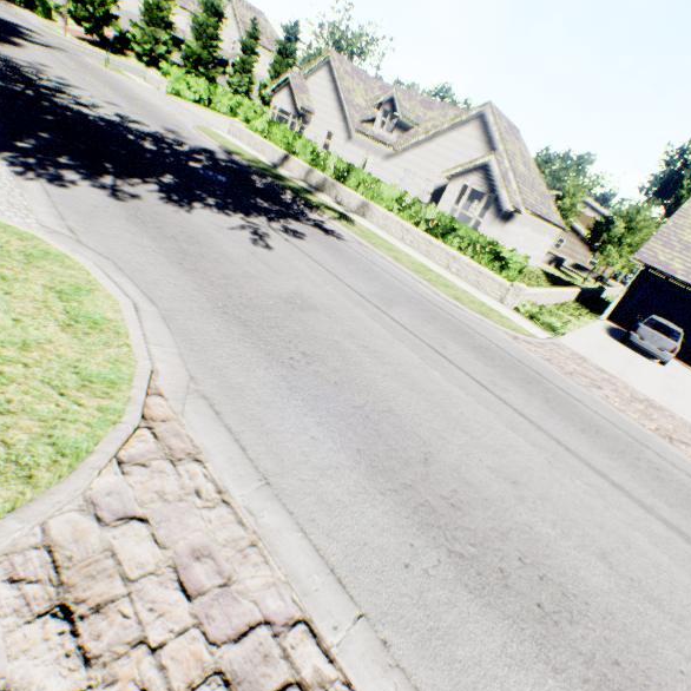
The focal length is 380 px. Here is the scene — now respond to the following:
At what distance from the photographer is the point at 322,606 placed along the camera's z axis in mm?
2899

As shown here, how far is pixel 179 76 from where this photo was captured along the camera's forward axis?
30.1 m

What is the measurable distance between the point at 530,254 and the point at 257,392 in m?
28.7

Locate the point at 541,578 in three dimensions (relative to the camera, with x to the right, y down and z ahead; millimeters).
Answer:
(2059, 2432, 3944)

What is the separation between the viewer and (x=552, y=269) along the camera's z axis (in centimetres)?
3483

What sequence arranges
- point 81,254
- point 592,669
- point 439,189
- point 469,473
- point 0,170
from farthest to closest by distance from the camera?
point 439,189
point 0,170
point 81,254
point 469,473
point 592,669

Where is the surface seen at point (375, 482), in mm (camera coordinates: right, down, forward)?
(336, 1504, 4168)

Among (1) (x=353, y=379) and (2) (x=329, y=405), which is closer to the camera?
(2) (x=329, y=405)

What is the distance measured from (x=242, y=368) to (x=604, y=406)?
8.76 m

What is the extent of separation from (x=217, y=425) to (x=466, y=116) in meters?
26.0

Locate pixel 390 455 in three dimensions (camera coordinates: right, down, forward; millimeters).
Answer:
(561, 1344, 4632)

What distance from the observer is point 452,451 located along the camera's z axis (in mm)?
5196

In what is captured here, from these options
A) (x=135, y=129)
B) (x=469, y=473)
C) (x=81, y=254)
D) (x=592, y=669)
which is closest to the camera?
(x=592, y=669)

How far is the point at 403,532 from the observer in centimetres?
376

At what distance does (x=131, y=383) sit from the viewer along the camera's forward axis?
12.8 feet

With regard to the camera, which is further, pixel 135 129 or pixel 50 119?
pixel 135 129

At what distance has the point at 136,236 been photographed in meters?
6.89

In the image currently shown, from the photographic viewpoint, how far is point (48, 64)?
19087 millimetres

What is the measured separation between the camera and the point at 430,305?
34.3ft

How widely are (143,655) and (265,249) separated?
7.87 m

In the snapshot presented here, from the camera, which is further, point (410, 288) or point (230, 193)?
point (230, 193)

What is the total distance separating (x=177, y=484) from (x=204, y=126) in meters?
24.0

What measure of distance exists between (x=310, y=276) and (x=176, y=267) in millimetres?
3002
